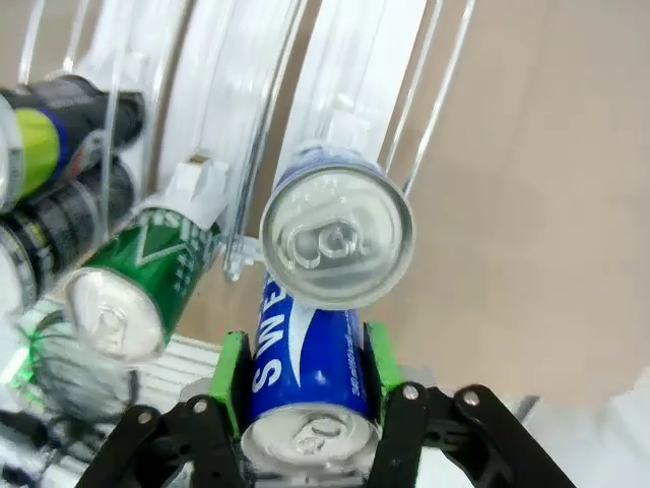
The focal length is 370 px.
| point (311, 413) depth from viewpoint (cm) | 10.7 |
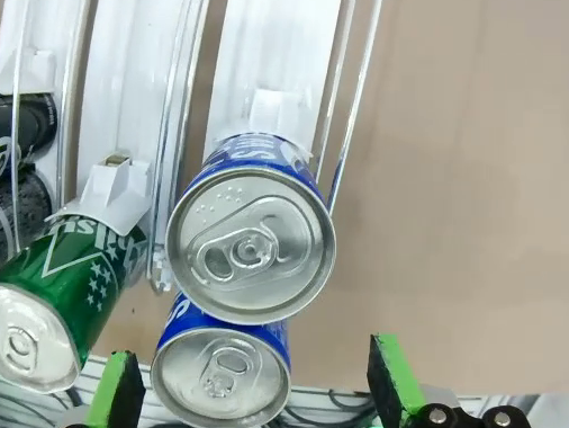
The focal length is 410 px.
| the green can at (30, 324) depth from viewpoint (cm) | 12.6 |
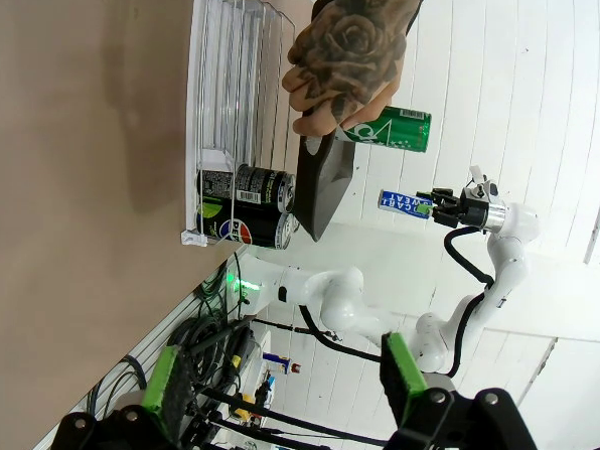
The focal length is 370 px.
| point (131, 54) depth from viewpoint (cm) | 33.1 |
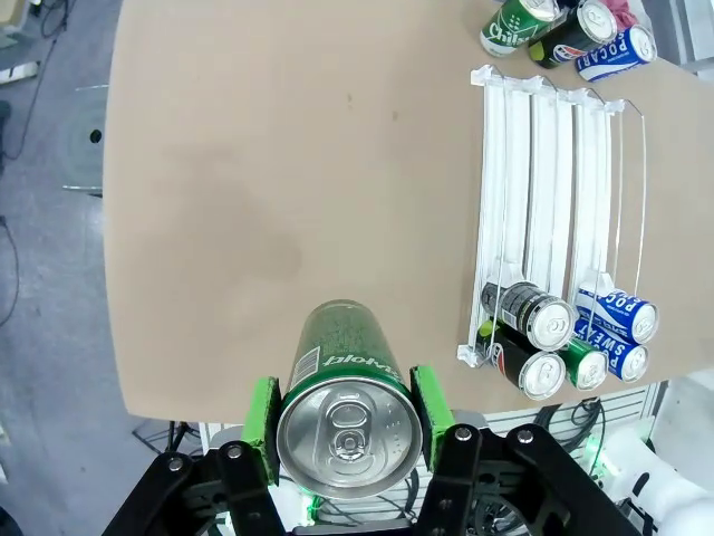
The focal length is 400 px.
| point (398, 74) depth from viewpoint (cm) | 45.5 |
